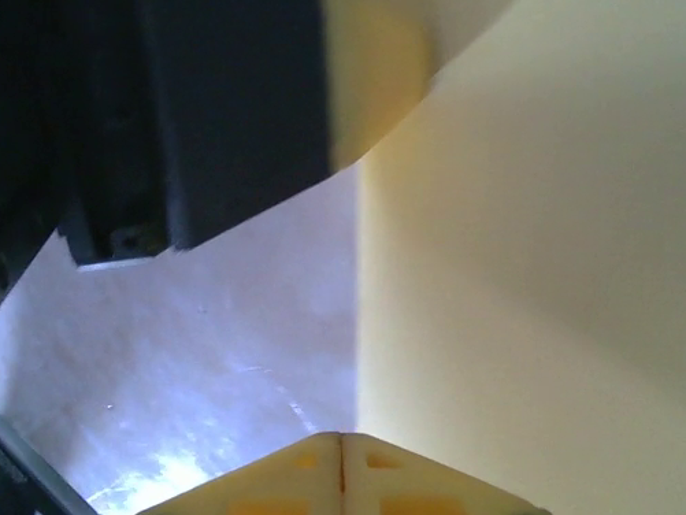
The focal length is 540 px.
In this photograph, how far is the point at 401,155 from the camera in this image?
0.14 metres

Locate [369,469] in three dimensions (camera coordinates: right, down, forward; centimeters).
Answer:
(0.4, 3.0, 7.7)

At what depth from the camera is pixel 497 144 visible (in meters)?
0.12

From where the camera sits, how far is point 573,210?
11.9 centimetres

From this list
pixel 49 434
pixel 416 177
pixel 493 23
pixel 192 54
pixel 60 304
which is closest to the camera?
pixel 192 54

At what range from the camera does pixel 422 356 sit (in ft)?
0.50

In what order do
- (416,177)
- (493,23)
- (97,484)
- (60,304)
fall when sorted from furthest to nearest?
(97,484) → (60,304) → (416,177) → (493,23)

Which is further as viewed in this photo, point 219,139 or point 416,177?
point 416,177

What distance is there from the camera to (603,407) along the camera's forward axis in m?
0.13

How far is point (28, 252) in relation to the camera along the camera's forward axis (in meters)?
0.10

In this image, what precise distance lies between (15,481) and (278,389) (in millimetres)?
296

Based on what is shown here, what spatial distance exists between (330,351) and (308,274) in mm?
26

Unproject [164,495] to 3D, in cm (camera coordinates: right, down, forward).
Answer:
(-8.7, 11.6, 26.1)

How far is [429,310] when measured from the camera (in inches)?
5.79

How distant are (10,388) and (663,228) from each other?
38.0 cm

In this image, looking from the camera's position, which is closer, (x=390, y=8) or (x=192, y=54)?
(x=192, y=54)

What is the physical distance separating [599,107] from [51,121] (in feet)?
0.35

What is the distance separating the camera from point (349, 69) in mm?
100

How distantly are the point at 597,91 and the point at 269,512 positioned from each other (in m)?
0.10

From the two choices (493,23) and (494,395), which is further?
(494,395)

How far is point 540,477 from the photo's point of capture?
14.0 centimetres

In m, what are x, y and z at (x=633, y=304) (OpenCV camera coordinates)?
(0.063, 0.010, 0.117)

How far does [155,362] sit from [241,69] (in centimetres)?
17.5
